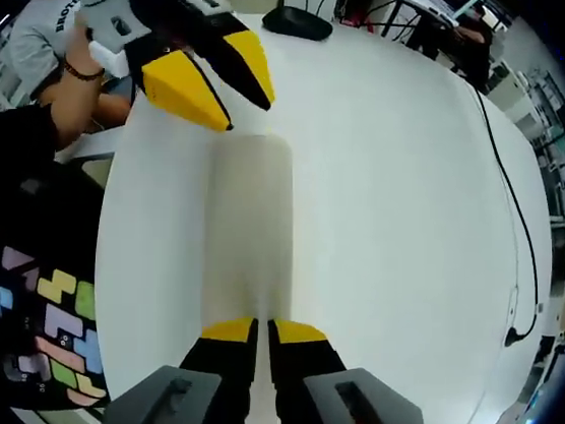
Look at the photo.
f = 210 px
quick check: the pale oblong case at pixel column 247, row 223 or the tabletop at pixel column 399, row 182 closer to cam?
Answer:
The pale oblong case
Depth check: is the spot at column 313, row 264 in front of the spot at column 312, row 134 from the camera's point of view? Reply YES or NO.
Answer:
YES
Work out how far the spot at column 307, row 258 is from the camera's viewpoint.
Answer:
160 millimetres
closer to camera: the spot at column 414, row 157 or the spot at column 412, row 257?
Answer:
The spot at column 412, row 257
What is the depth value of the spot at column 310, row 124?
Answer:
189 millimetres
